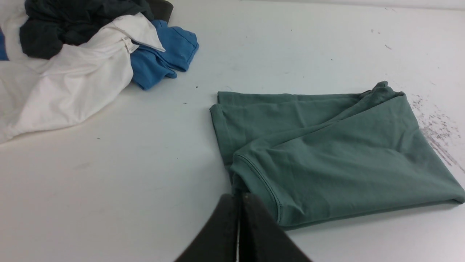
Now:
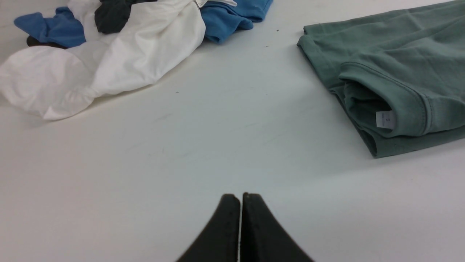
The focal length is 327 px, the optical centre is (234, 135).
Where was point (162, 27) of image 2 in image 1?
[91, 70]
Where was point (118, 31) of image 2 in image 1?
[46, 59]
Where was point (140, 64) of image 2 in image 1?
[66, 104]
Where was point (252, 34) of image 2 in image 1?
[175, 84]
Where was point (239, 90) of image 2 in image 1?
[155, 148]
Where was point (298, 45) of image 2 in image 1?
[210, 110]
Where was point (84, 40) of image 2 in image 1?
[6, 57]
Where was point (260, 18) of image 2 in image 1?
[184, 69]
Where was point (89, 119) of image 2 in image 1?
[9, 155]
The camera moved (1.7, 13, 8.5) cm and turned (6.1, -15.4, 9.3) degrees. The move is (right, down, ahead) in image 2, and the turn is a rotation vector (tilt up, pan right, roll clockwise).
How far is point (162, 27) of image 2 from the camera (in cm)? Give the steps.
In image 1: (91, 70)
Lens distortion: small
Corrected for the turn = (91, 70) rotated by (-6.1, 15.4, -9.3) degrees = (183, 124)
Disparity in y = 124 - 27 = 97 px
Pixels from centre = 124 - 135 = -11 px
Depth = (focal length * move down - pixels from centre * move ahead) / disparity = (327 * 13 - (-11) * 8.5) / 97 = (4251 - (-93.5)) / 97 = 4344.5 / 97 = 44.8 cm
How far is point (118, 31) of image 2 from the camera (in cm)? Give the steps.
In image 1: (46, 59)
Lens distortion: small
Corrected for the turn = (46, 59) rotated by (-6.1, 15.4, -9.3) degrees = (145, 122)
Disparity in y = 122 - 31 = 91 px
Pixels from centre = 122 - 135 = -13 px
Depth = (focal length * move down - pixels from centre * move ahead) / disparity = (327 * 13 - (-13) * 8.5) / 91 = (4251 - (-110.5)) / 91 = 4361.5 / 91 = 47.9 cm
